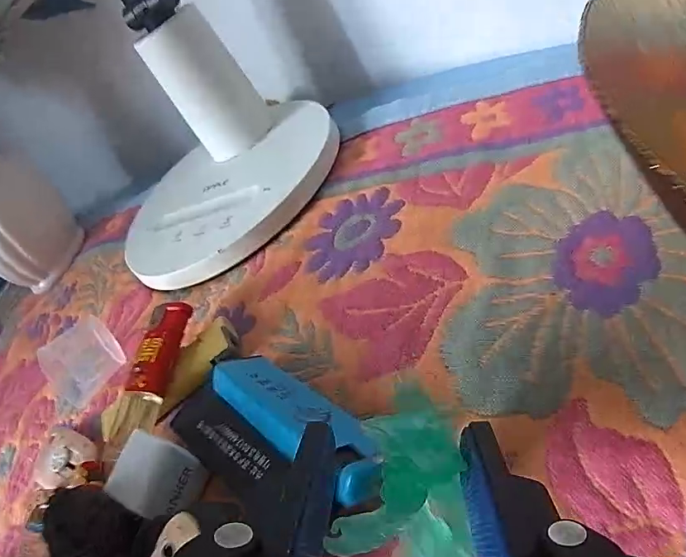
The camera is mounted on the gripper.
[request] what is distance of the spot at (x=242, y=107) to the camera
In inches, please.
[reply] 12 inches
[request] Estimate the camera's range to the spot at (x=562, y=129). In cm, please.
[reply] 21 centimetres
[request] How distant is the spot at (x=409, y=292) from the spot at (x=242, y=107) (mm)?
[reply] 184 millimetres
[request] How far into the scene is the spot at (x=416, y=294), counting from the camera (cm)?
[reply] 19 centimetres
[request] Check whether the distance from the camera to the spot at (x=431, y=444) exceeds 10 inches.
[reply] no
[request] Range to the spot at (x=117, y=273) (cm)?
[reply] 33 centimetres
